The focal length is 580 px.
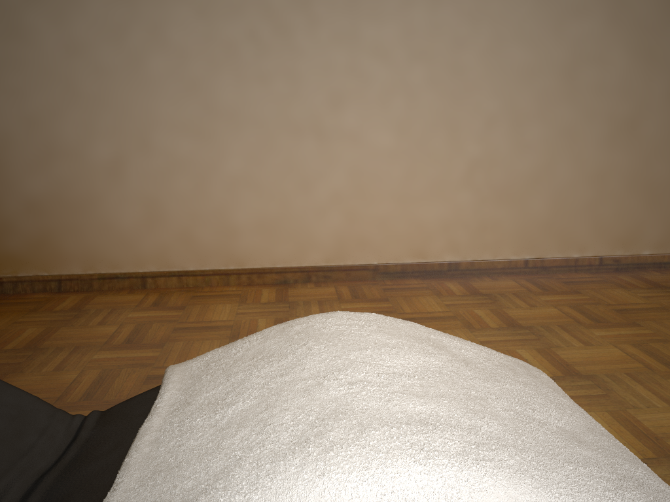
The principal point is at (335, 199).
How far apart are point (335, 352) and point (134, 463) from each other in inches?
13.4

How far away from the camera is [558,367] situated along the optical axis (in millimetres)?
2128

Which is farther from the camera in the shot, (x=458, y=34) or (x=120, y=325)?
(x=458, y=34)

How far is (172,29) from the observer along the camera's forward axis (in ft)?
10.3

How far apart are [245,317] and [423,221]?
1.23 meters

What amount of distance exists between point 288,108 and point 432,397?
259cm

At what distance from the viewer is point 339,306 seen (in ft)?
9.52

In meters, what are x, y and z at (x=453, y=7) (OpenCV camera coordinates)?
(0.67, -1.09, 3.27)

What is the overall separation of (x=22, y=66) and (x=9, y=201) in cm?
74

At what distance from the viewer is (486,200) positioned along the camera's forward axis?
3421mm

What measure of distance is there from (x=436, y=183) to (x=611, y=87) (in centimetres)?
118

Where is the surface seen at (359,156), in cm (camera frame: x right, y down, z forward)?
(14, -24, 332)

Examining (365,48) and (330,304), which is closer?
(330,304)

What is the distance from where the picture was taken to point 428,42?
10.8ft

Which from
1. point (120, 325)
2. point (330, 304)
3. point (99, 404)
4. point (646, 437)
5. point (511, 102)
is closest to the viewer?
point (646, 437)

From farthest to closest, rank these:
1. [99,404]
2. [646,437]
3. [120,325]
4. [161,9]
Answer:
[161,9]
[120,325]
[99,404]
[646,437]

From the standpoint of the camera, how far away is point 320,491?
0.63 metres

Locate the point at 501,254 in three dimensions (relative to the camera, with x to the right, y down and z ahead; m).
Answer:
(1.00, 0.33, 3.47)

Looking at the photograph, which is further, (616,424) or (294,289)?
(294,289)

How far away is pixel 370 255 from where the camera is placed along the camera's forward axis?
340cm

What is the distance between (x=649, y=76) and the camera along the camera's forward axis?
3424mm

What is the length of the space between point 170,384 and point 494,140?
273 cm

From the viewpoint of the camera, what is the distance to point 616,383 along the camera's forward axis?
1992 mm
